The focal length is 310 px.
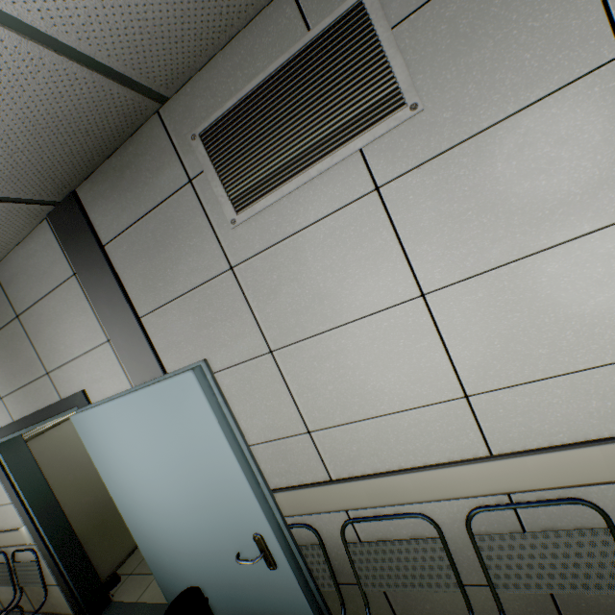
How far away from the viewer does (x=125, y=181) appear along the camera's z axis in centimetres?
172

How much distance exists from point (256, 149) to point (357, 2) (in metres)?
0.64

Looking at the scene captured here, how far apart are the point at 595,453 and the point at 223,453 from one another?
1629 mm

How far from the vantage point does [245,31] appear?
1318 millimetres

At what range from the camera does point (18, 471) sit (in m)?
3.02

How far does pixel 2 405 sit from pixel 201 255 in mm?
2679

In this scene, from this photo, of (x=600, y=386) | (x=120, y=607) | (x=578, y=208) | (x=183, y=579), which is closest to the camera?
(x=578, y=208)

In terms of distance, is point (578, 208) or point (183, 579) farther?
point (183, 579)

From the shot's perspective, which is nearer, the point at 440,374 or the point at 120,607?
the point at 440,374

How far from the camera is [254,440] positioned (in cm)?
182

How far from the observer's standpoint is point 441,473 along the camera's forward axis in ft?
4.65

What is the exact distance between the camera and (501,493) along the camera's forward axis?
1.34m

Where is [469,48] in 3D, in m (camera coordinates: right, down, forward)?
(0.57, -0.91, 1.08)

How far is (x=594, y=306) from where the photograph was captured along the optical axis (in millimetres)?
1117

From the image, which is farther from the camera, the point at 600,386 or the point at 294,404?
the point at 294,404

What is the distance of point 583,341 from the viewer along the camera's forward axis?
115 cm

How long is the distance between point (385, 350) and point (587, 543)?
1085 mm

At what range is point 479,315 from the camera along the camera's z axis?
125cm

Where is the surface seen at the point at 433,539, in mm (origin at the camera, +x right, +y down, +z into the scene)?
(608, 1116, 1479)

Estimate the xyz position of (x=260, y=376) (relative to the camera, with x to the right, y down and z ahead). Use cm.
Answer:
(-26, 38, 170)

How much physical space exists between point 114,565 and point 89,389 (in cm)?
269

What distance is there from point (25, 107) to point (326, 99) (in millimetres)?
1185

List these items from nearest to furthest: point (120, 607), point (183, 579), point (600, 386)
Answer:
point (600, 386), point (183, 579), point (120, 607)
